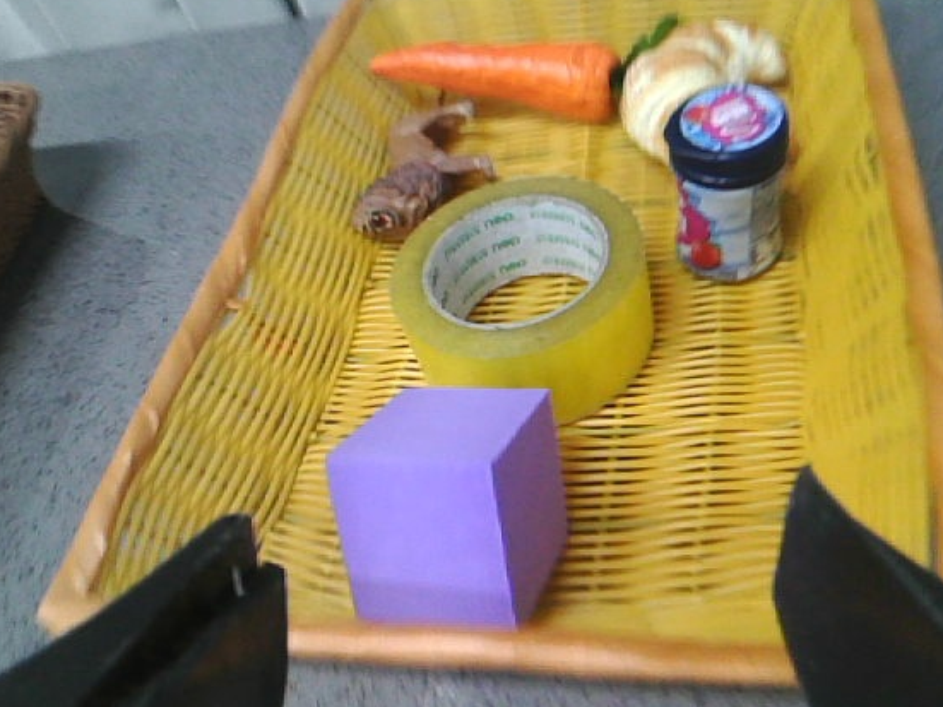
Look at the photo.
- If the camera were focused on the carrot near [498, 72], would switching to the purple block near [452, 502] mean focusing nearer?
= yes
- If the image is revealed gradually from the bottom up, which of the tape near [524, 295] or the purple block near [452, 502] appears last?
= the tape
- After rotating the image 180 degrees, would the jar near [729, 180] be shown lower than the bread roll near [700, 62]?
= no
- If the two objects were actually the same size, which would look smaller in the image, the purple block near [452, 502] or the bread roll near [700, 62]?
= the bread roll
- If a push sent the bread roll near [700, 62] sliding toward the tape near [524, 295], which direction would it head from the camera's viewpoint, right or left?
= left
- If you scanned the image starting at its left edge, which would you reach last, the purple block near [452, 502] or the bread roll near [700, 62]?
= the bread roll
